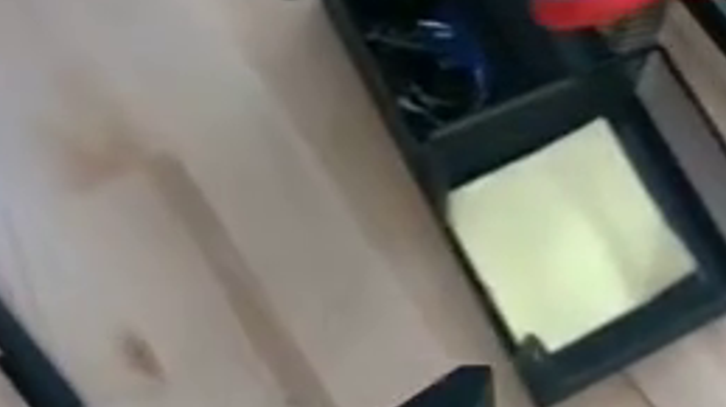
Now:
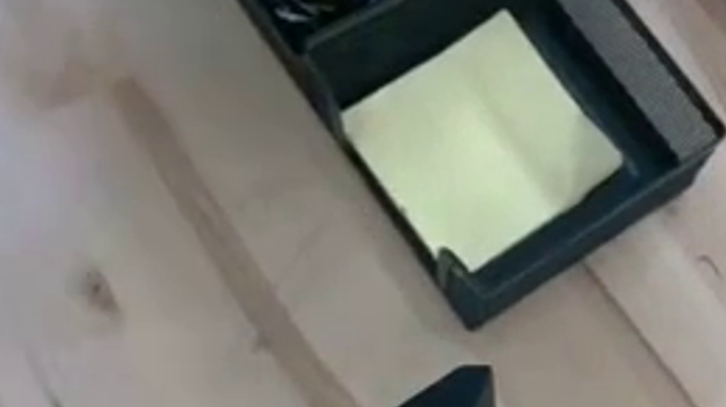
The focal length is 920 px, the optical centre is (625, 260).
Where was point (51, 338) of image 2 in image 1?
[96, 399]
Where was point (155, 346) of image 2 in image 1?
[193, 406]
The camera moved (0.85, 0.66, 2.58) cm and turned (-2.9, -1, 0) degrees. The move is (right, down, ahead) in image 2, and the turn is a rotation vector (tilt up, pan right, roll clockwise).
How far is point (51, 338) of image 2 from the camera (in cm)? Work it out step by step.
Same point in image 1: (96, 399)
Lens distortion: small
Corrected for the turn = (96, 399) rotated by (2.9, 1, 0) degrees = (120, 351)
Disparity in x = 120 - 51 = 69 px
Pixels from centre = 120 - 625 = -505 px
Depth = (focal length * move right - pixels from centre * move ahead) / disparity = (920 * 0.85 - (-505) * 2.58) / 69 = (782 - (-1302.9)) / 69 = 2084.9 / 69 = 30.2 cm
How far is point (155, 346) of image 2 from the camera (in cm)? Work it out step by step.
Same point in image 1: (193, 406)
Lens distortion: small
Corrected for the turn = (193, 406) rotated by (2.9, 1, 0) degrees = (215, 358)
Disparity in x = 215 - 155 = 60 px
Pixels from centre = 215 - 625 = -410 px
Depth = (focal length * move right - pixels from centre * move ahead) / disparity = (920 * 0.85 - (-410) * 2.58) / 60 = (782 - (-1057.8)) / 60 = 1839.8 / 60 = 30.7 cm
